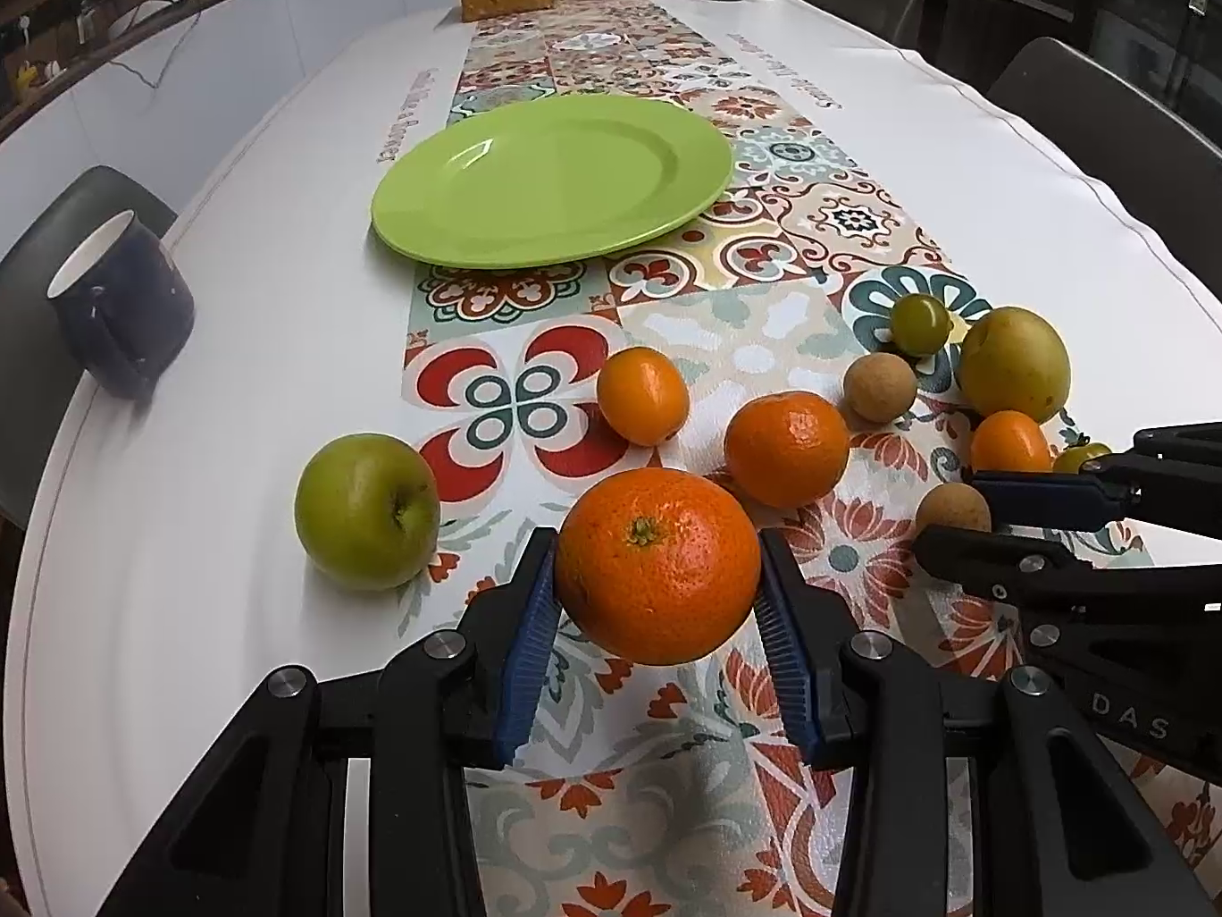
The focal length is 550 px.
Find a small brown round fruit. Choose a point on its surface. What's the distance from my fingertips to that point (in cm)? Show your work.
Where the fingertips would meet: at (655, 546), depth: about 13.1 cm
Small brown round fruit: at (878, 386), depth: about 19.0 cm
Forward = object depth - fingertip depth = 19.0 - 13.1 = 5.9 cm
Right of the fingertips: about 8.1 cm
Down from the fingertips: about -4.1 cm
Straight-line distance = sqrt(forward^2 + right^2 + down^2) = sqrt(5.9^2 + 8.1^2 + (-4.1)^2) = 10.8 cm
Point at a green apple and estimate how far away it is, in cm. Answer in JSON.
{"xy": [367, 499], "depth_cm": 14.0}
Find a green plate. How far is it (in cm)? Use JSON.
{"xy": [565, 176], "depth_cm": 31.6}
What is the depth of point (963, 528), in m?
0.143
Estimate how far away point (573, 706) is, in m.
0.143
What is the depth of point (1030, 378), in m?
0.170
